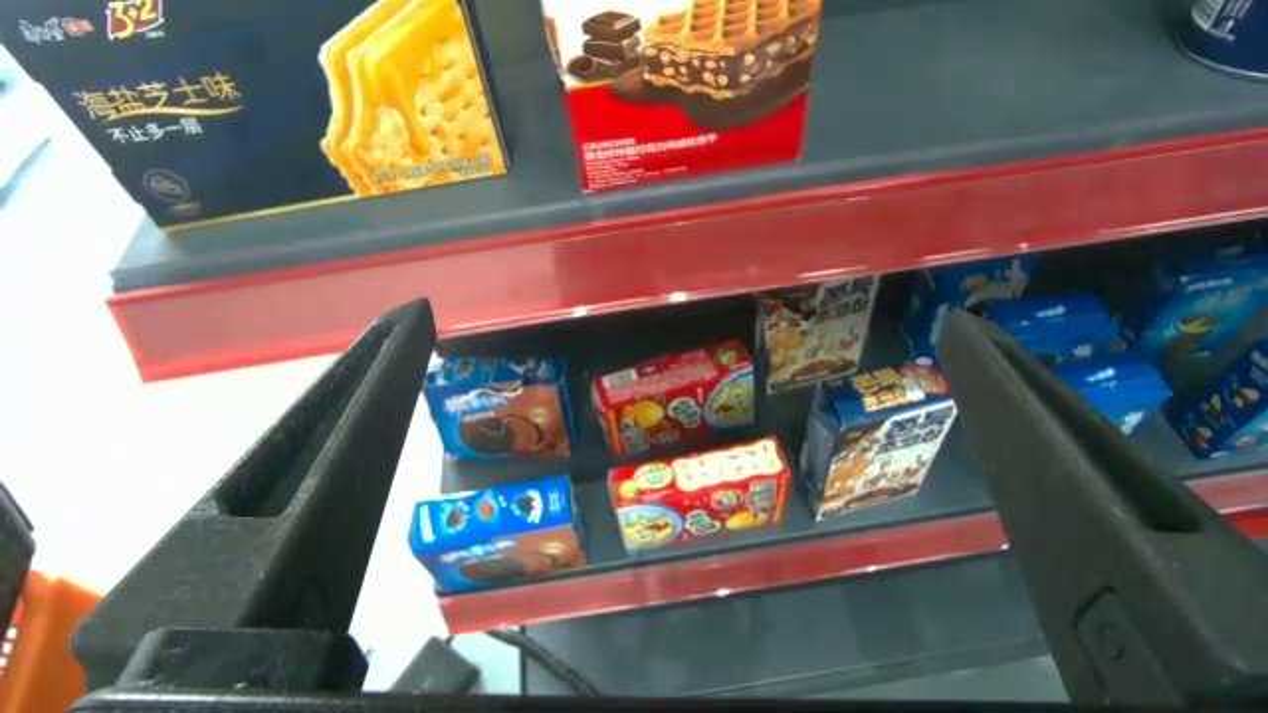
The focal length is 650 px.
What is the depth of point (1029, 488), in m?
0.10
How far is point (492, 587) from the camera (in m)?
0.54
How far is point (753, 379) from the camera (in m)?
0.59
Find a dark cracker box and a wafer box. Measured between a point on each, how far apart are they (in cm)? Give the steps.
Dark cracker box: at (298, 100), depth ≈ 24.2 cm
Wafer box: at (682, 80), depth ≈ 23.7 cm
Offset in the image plane ≈ 14.4 cm
Depth offset = 24.2 − 23.7 = 0.5 cm
Straight-line distance = √(offset in the image plane² + depth offset²) = √(14.4² + 0.5²) = 14.4 cm
